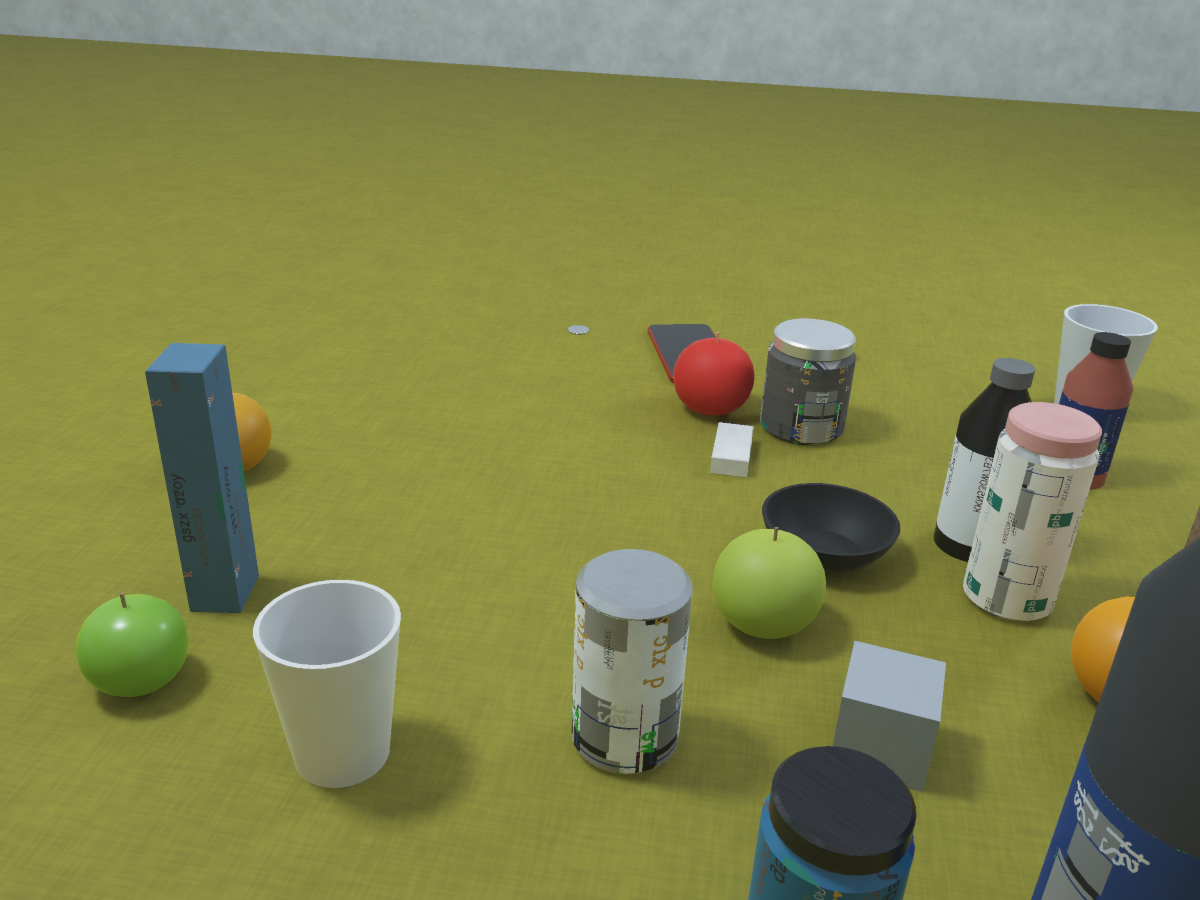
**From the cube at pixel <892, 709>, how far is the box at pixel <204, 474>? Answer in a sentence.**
It comes to 18.0 in.

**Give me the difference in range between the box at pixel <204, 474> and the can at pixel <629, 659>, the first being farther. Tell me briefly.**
4.5 in more distance.

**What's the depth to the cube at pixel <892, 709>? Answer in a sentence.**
It's roughly 23.5 in from the lens.

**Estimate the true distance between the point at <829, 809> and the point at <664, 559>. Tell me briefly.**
Roughly 8.3 in in a straight line.

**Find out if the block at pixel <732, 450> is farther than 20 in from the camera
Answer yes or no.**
yes

